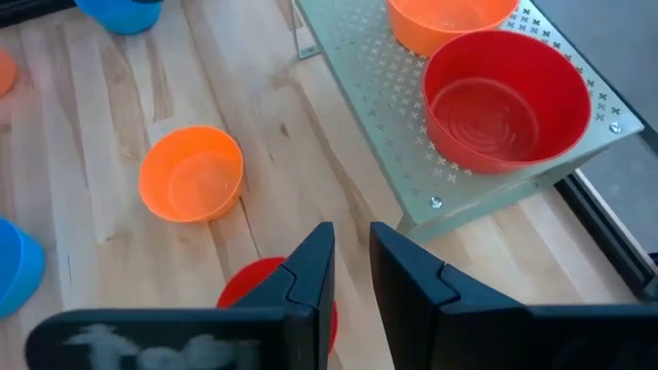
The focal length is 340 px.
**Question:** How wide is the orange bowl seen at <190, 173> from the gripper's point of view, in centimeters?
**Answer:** Best guess: 11.5 centimeters.

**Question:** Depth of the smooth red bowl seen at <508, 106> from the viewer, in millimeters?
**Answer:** Maybe 289 millimeters.

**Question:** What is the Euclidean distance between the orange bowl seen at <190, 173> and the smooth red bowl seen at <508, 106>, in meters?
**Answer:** Around 0.362 meters, point to point.

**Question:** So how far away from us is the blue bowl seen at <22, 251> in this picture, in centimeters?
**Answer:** Roughly 35.2 centimeters.

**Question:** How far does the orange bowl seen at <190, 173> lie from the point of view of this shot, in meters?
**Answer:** Roughly 0.425 meters from the viewpoint.

